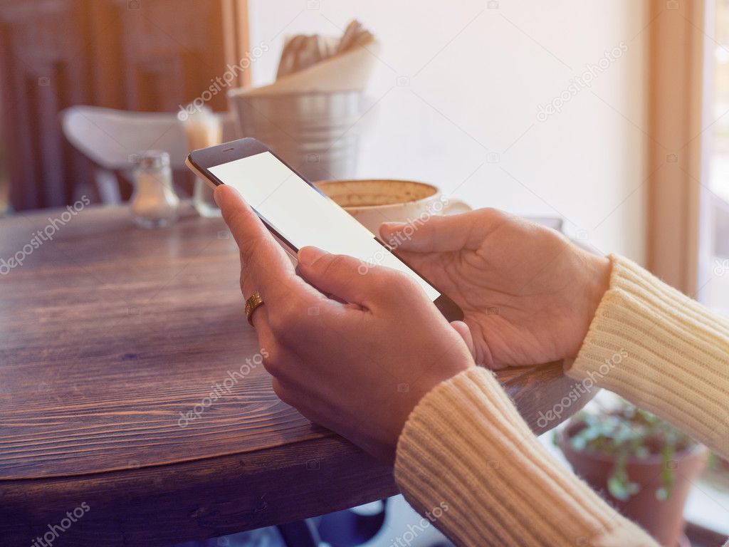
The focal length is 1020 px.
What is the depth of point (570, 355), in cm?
38.1
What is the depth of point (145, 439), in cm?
33.5
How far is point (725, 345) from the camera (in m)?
0.387
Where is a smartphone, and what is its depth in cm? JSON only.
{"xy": [299, 209], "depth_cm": 40.0}
